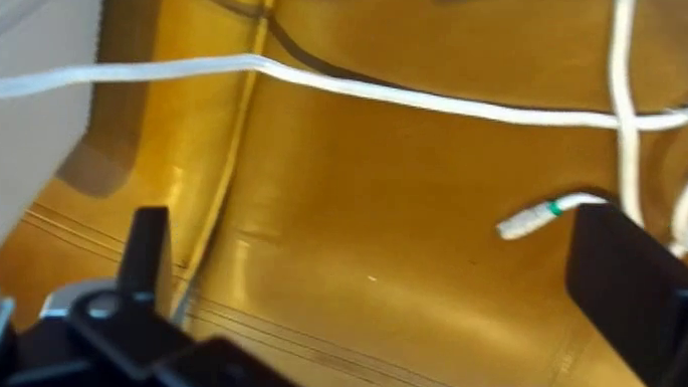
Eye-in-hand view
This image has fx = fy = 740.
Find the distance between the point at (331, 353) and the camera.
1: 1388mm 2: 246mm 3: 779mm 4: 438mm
4: 438mm

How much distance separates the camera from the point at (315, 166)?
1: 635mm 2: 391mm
2: 391mm

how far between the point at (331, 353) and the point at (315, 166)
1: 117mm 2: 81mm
1: 117mm

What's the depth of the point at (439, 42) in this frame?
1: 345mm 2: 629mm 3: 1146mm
1: 345mm

